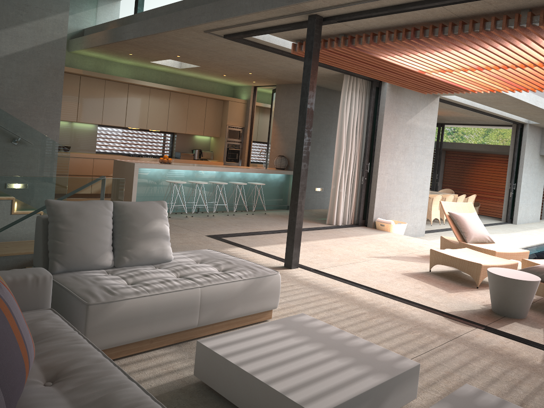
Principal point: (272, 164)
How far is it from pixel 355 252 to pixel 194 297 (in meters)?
4.12

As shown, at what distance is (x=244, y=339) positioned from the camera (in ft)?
9.00

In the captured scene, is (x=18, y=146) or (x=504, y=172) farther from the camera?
(x=504, y=172)

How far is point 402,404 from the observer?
255cm

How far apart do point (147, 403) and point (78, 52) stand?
9.16 metres

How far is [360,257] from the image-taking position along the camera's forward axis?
6.52m

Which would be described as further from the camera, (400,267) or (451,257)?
(400,267)

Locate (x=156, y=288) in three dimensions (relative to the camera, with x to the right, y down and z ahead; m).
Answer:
(-0.75, 0.80, 3.04)

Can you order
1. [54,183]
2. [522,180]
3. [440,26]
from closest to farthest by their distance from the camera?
[54,183], [440,26], [522,180]

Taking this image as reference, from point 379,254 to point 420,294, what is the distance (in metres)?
1.91

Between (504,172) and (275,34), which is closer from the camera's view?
(275,34)

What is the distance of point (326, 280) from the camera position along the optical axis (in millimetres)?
5113

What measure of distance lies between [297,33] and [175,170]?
3.79m

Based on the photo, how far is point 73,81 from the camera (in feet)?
30.9

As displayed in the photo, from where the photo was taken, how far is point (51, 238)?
3.17 metres

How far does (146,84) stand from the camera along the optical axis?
33.7 ft

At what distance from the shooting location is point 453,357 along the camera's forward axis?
3393mm

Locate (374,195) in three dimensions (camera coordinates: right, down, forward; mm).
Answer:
(2046, 613, 9393)

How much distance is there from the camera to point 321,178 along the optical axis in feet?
37.7

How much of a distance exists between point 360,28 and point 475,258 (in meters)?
3.20

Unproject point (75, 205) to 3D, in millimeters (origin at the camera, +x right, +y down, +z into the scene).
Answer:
(-1381, 287, 3303)

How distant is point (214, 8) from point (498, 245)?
5310mm

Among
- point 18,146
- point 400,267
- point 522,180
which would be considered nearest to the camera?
point 18,146
